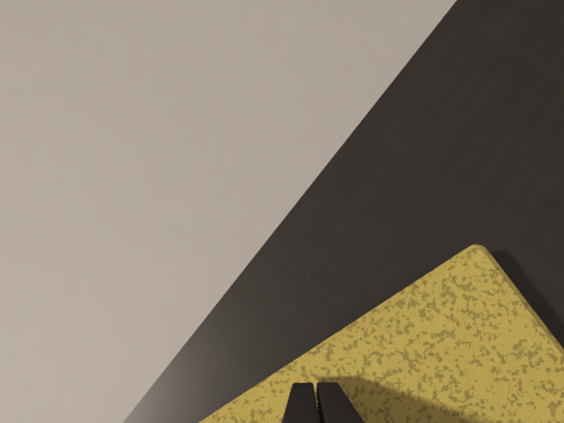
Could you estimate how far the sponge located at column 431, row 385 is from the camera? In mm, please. About 132 millimetres.
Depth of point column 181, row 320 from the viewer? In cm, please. About 16.8 centimetres.
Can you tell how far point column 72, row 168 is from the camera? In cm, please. About 18.6 centimetres.
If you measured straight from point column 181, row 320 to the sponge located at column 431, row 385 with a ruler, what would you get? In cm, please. About 8.1 centimetres.
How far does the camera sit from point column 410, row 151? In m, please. About 0.177 metres.
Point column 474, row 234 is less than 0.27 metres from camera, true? Yes.
